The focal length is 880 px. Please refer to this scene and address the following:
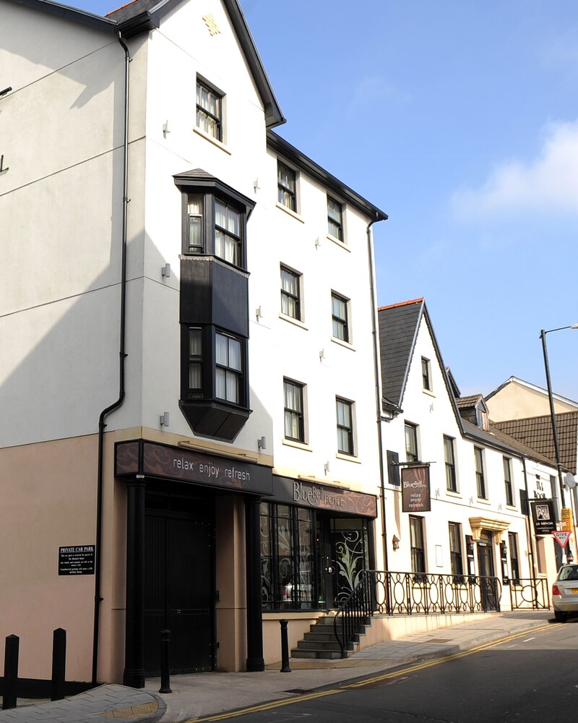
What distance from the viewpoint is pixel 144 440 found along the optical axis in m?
15.0

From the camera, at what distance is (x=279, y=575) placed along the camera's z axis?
19469 mm

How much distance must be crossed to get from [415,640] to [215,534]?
5.53 meters

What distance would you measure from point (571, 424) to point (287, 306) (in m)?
27.5

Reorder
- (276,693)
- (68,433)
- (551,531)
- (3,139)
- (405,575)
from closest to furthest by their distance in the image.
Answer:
(276,693)
(68,433)
(3,139)
(405,575)
(551,531)

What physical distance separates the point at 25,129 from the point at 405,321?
1397 centimetres

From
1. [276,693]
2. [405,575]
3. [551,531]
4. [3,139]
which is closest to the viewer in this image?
[276,693]

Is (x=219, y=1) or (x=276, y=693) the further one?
(x=219, y=1)

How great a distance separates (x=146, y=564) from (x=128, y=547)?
4.14 feet

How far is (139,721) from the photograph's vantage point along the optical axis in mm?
11180

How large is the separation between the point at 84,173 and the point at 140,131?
1.54 m

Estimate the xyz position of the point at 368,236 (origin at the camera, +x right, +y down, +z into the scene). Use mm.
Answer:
(2358, -3702, 25891)

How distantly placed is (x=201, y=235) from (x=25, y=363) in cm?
432

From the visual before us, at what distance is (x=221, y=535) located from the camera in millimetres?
17906

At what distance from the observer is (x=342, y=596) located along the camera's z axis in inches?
867

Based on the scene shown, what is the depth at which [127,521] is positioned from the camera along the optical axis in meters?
14.9

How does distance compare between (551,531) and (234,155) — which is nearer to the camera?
(234,155)

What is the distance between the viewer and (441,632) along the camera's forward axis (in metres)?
21.4

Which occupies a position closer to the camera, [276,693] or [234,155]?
[276,693]

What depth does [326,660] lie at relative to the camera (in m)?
18.3

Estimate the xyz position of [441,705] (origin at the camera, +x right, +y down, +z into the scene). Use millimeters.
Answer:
(1960, 4427, 11297)

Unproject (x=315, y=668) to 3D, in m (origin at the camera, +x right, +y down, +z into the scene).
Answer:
(0.51, 5.97, 17.08)

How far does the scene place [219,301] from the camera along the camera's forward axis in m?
17.3
